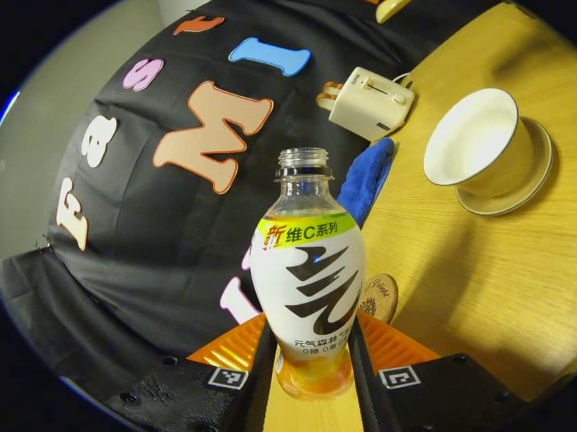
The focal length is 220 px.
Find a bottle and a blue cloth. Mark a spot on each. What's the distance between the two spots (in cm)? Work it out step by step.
Bottle: pixel (308, 260), depth: about 8.9 cm
Blue cloth: pixel (367, 173), depth: about 40.1 cm
Offset in the image plane: about 15.3 cm
Depth offset = 40.1 - 8.9 = 31.2 cm
Straight-line distance = sqrt(offset in the image plane^2 + depth offset^2) = sqrt(15.3^2 + 31.2^2) = 34.7 cm
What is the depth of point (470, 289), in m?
0.10
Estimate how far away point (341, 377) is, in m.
0.11
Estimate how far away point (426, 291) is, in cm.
13.1
